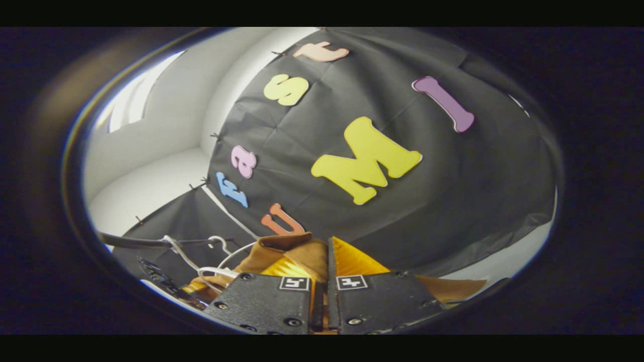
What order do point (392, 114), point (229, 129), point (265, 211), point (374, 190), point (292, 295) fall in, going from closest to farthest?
point (292, 295)
point (392, 114)
point (374, 190)
point (229, 129)
point (265, 211)

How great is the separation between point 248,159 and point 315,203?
541 millimetres

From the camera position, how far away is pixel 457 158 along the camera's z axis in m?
0.432

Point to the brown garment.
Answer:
(282, 251)

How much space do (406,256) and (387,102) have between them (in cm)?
89.5

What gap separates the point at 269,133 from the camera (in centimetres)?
78.5

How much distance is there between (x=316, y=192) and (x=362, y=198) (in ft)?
0.792

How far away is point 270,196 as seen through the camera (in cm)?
107.4

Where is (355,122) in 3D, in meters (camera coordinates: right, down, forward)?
(0.143, -0.317, 0.554)

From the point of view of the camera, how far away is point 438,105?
364mm

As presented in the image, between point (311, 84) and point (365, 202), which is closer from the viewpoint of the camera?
point (311, 84)

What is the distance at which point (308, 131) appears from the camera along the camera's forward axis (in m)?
0.674

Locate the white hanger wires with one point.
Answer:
[217, 271]

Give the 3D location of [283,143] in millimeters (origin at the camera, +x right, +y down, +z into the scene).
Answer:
(-170, -302, 778)

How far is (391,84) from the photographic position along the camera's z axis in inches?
15.82

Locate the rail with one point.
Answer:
(146, 242)

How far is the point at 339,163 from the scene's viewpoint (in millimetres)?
696

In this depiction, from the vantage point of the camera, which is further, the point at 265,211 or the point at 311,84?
the point at 265,211

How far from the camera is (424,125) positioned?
43.5cm

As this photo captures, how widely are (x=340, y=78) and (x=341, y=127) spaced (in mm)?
231
